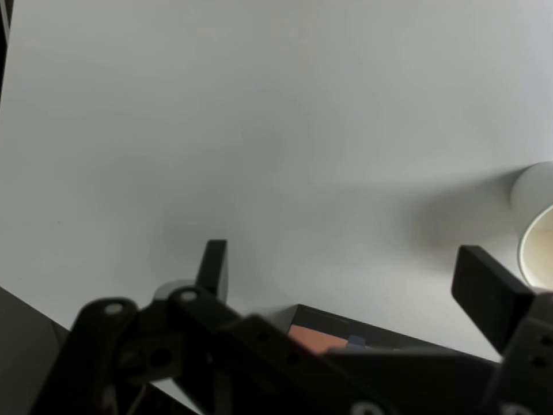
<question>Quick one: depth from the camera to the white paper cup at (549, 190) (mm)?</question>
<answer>293 mm, roughly.</answer>
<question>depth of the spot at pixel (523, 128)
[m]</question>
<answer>Its depth is about 0.352 m.</answer>
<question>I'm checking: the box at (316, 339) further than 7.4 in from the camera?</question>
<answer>yep</answer>
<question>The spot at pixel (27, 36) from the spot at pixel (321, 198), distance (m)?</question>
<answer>It comes to 0.355 m.</answer>
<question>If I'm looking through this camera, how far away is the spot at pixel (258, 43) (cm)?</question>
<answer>38.2 cm.</answer>
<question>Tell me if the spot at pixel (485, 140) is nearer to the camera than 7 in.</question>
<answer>nope</answer>
